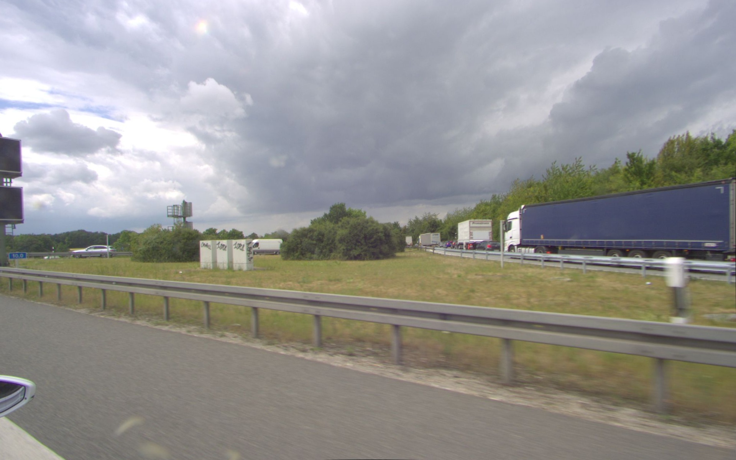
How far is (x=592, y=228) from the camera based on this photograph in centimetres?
2251

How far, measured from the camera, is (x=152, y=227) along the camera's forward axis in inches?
1430

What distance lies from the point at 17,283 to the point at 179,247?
847 inches

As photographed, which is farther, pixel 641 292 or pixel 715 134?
pixel 715 134

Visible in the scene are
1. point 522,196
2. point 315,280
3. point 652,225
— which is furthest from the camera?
point 522,196

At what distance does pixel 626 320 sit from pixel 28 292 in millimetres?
16359

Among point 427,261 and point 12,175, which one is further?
point 427,261

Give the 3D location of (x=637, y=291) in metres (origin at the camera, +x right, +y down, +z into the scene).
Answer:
(8.32, 1.61, 11.64)

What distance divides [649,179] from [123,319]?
35.5 meters

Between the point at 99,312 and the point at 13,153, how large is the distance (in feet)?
52.8

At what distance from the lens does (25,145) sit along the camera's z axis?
18871mm

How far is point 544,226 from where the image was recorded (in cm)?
2638

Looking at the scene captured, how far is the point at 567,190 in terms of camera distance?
3488cm

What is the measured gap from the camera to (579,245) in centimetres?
2333

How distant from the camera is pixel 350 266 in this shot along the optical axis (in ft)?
79.2

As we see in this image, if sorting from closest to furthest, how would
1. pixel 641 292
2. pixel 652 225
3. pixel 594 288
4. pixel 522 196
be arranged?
pixel 641 292, pixel 594 288, pixel 652 225, pixel 522 196

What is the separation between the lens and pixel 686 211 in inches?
688

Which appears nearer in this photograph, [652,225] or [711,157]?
[652,225]

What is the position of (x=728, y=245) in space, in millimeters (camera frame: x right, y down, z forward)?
(15161, 362, 15844)

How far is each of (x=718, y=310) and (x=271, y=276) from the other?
15.5 metres

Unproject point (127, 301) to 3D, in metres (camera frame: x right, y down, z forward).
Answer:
(-6.07, 1.57, 9.48)

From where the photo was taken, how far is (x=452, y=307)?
9.09 metres

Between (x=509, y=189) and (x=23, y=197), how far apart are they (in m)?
72.0
